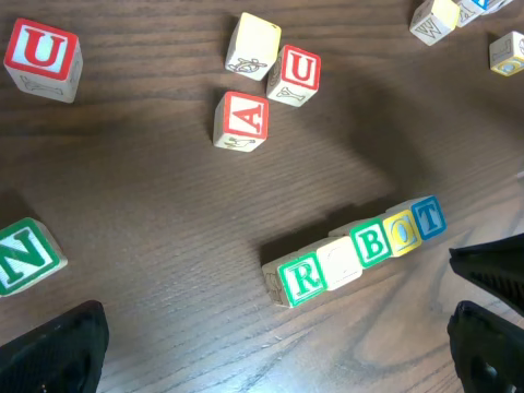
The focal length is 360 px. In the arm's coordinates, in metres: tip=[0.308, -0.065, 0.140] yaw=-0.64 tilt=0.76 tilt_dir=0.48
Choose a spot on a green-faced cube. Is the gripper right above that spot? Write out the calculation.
Green-faced cube: at (16, 255)
Spot straight below the gripper: (184, 293)
Offset right in the picture ≈ -0.088 m
Offset up in the picture ≈ 0.021 m
Picture right, in the arm's axes = (cos(yaw), sin(yaw)) = (cos(-0.64), sin(-0.64)) = (0.802, -0.597)
Picture up, in the arm's axes = (-sin(yaw), cos(yaw)) = (0.597, 0.802)
Move = offset right · picture right + offset up · picture up = -0.088 · (0.802, -0.597) + 0.021 · (0.597, 0.802) = (-0.058, 0.069) m
Target = tip + move = (0.308, -0.065) + (-0.058, 0.069) = (0.250, 0.004) m
Length of the move = √((-0.058)² + 0.069²) = 0.090 m
Lined up (within 0.02 m)? 0.090 ≥ 0.02, so no
